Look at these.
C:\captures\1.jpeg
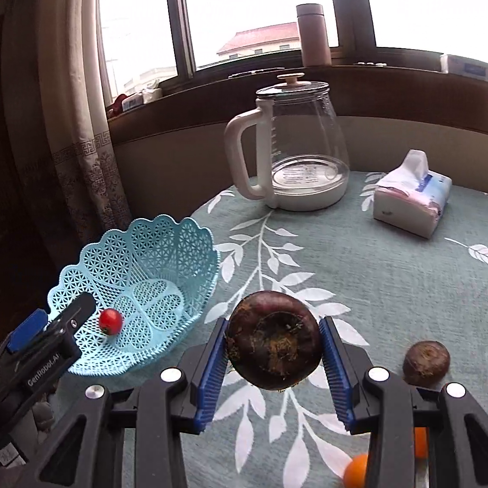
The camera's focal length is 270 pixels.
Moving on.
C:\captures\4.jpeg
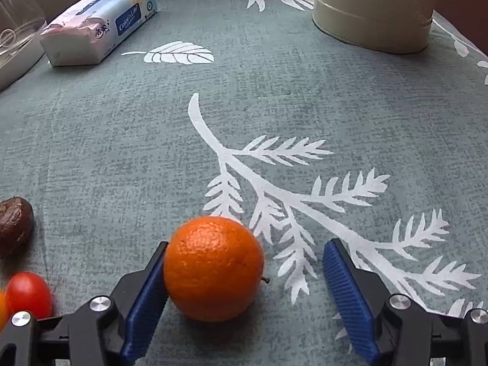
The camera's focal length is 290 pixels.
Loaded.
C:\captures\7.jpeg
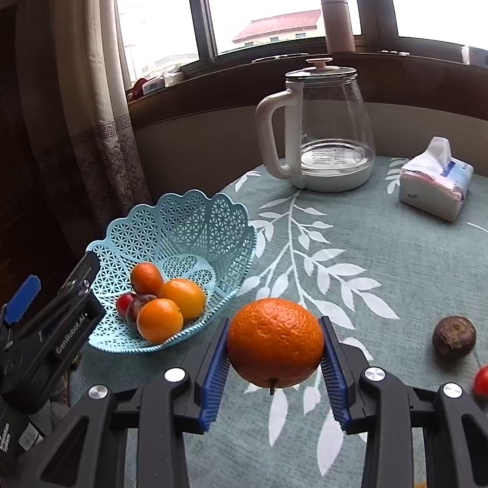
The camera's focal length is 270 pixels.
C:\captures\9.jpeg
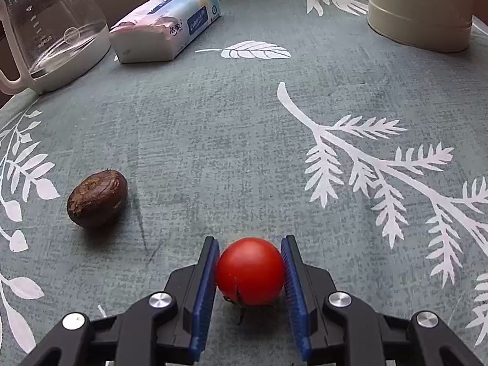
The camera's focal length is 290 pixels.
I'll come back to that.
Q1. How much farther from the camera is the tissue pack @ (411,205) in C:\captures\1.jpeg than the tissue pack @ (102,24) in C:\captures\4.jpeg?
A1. 68 millimeters

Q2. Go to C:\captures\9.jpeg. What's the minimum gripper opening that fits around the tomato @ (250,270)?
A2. About 27 millimeters

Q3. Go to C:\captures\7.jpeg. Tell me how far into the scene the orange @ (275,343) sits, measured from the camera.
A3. About 91 millimeters

